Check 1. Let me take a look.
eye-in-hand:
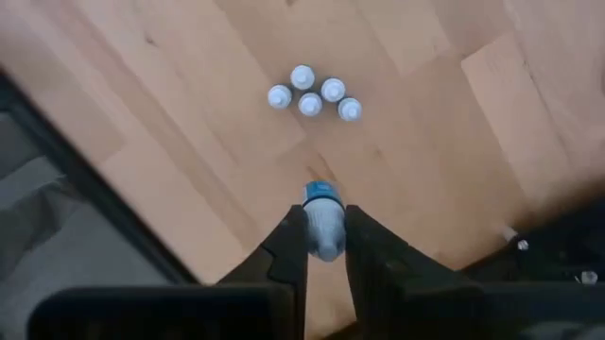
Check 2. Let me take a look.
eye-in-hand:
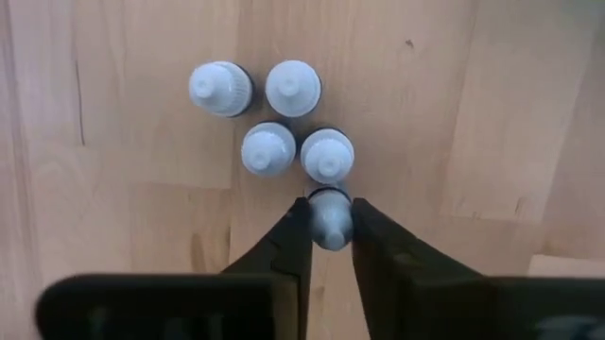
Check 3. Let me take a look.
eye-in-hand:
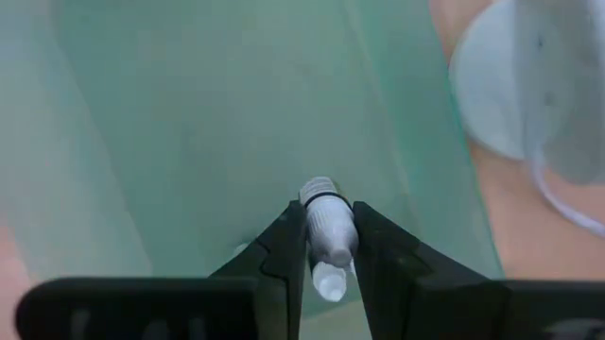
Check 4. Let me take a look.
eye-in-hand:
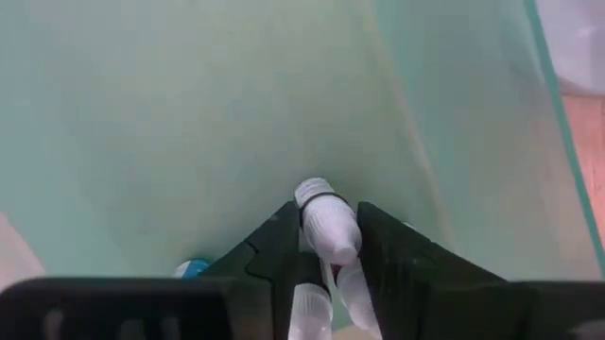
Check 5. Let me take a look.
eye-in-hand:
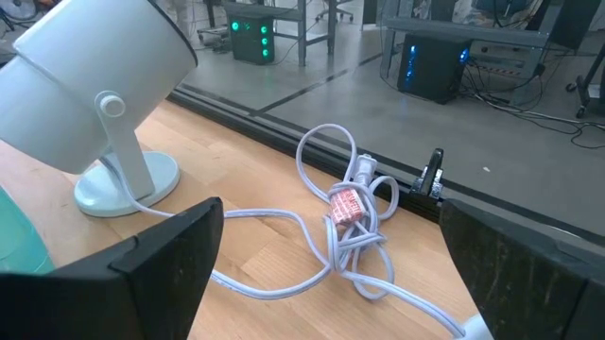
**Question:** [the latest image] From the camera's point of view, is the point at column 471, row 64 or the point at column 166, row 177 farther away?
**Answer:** the point at column 471, row 64

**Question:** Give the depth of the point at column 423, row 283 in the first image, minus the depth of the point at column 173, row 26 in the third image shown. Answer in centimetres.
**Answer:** -12.4 cm

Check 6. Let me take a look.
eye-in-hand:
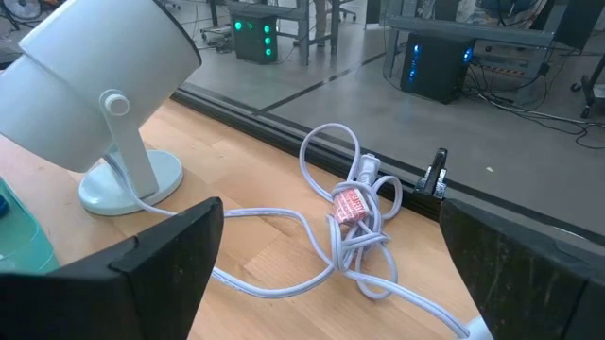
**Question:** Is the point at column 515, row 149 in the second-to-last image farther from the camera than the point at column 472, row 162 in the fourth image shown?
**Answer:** yes

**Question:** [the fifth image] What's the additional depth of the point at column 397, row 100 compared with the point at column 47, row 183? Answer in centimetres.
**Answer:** roughly 225.8 cm

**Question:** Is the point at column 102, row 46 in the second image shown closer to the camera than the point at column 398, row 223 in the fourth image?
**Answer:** no

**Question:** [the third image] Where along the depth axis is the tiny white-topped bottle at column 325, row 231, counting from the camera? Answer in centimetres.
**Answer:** roughly 8.9 cm

